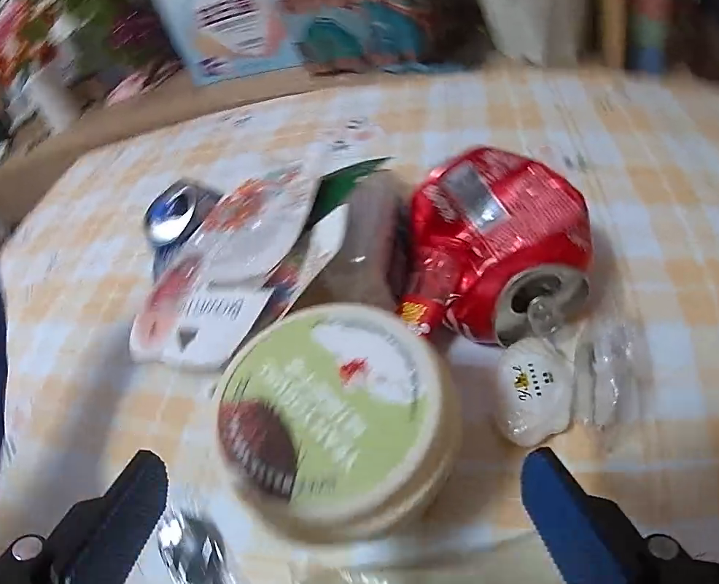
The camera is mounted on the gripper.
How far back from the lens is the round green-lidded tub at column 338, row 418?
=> 13.2 cm
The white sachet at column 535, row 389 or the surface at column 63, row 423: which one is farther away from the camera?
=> the surface at column 63, row 423
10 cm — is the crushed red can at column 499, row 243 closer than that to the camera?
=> no
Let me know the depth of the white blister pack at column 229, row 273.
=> 22.3 cm
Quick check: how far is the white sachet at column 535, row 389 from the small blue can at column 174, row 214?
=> 26.7 cm
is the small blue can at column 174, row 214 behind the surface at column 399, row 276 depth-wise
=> yes
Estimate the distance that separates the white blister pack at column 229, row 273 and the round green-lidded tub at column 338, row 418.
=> 11.9 cm
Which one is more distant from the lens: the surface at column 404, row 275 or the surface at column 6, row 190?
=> the surface at column 6, row 190
